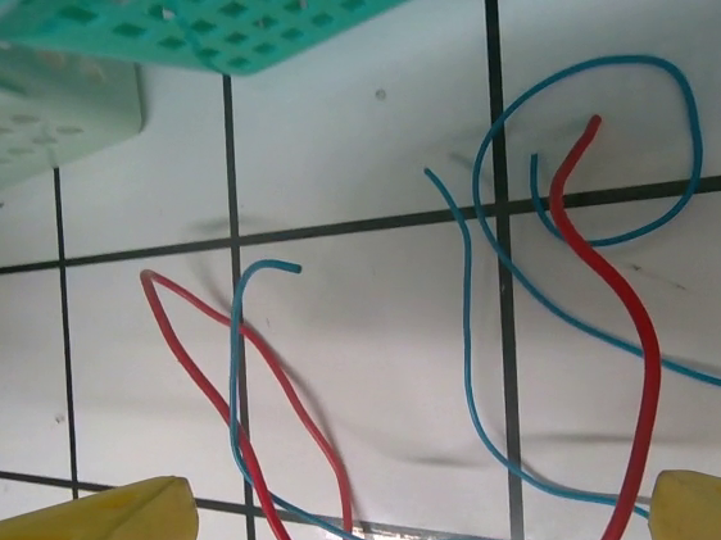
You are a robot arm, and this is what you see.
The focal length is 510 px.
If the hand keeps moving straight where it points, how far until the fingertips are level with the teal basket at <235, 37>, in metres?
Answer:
0.093 metres.
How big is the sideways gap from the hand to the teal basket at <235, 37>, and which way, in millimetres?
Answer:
52 millimetres left.
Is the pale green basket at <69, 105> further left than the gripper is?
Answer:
Yes.
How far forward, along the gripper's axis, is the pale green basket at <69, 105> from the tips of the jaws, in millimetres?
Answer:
117 millimetres.
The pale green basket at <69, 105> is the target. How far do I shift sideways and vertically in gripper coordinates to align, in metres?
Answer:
0.119 metres left; 0.059 metres up.
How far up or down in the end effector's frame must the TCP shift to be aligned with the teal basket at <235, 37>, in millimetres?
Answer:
79 millimetres up.
